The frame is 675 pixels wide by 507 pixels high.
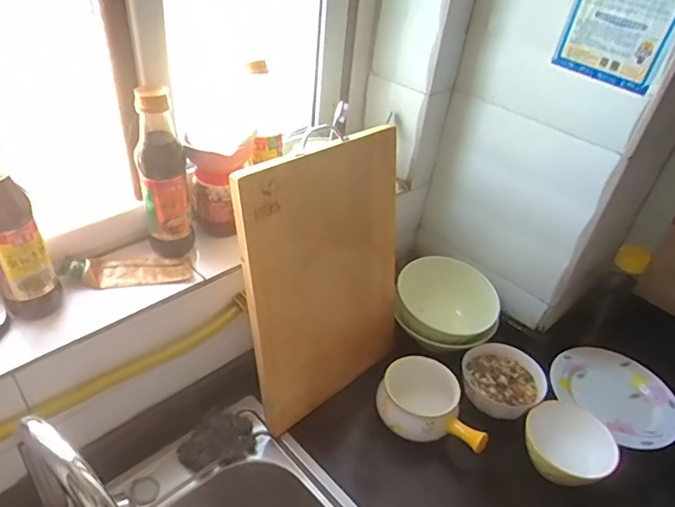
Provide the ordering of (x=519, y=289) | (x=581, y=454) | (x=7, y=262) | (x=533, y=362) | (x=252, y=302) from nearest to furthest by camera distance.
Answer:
(x=7, y=262) < (x=252, y=302) < (x=581, y=454) < (x=533, y=362) < (x=519, y=289)

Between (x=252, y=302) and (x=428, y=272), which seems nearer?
(x=252, y=302)

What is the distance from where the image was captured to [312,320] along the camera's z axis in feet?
2.548

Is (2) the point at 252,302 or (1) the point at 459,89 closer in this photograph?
(2) the point at 252,302

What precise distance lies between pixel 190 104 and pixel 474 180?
57.5 cm

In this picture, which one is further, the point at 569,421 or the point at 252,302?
the point at 569,421

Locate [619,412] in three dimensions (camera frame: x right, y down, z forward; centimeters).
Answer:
(52.9, 29.9, 97.0)

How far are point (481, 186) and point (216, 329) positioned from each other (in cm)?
55.8

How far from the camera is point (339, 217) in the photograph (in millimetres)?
764

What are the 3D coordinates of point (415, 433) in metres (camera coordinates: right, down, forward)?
(0.123, 0.284, 0.806)

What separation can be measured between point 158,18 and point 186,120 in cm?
41.1

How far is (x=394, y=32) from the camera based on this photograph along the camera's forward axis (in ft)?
3.416

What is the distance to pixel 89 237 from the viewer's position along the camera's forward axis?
758mm

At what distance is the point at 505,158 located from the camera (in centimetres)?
92.5

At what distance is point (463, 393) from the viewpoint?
35.18 inches

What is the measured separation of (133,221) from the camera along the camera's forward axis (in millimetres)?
762

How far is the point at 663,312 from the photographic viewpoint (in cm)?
116.6

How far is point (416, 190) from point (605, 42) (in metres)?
0.438

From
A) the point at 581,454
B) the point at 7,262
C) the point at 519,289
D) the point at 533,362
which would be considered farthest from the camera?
the point at 519,289

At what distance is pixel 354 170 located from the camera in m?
0.759

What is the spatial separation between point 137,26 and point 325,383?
58.4 centimetres

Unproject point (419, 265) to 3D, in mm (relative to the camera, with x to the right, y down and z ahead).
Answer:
(169, 26, 1068)

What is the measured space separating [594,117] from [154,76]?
680 mm
